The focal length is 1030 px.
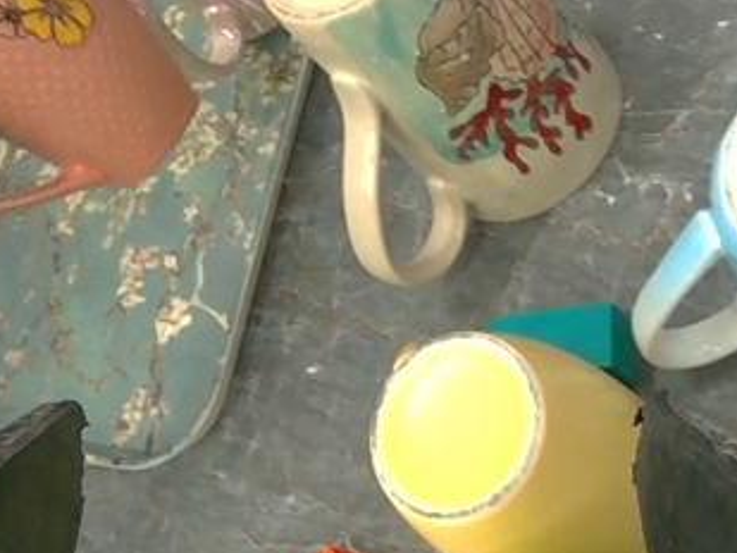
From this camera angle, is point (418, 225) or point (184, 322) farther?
point (184, 322)

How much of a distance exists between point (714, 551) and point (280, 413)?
0.363 metres

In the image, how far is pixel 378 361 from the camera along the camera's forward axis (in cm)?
44.8

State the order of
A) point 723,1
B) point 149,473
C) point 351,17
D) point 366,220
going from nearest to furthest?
point 351,17
point 366,220
point 723,1
point 149,473

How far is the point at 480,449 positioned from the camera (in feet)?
0.947

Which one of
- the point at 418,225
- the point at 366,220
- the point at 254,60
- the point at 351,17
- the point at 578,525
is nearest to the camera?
the point at 578,525

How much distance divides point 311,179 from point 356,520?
174mm

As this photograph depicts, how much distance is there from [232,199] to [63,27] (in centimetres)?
20.0

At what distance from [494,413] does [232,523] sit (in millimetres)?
207

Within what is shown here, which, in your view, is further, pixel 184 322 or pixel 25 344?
pixel 25 344

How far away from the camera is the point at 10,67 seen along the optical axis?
0.336m

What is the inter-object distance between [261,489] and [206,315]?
98 mm

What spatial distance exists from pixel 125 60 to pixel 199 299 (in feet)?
0.595

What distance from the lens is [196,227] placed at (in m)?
0.538

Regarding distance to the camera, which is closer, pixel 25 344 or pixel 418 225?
pixel 418 225

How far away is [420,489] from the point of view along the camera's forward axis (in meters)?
0.293

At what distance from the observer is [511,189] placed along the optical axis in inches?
16.37

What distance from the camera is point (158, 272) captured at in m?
0.541

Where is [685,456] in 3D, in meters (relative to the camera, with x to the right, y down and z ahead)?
(0.039, 0.022, 0.125)

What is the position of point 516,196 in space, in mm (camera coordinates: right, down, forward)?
(60, -32, 420)

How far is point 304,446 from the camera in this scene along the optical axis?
0.452m

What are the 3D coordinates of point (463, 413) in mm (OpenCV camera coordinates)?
(27, 40, 296)

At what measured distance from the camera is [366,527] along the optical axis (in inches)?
16.51
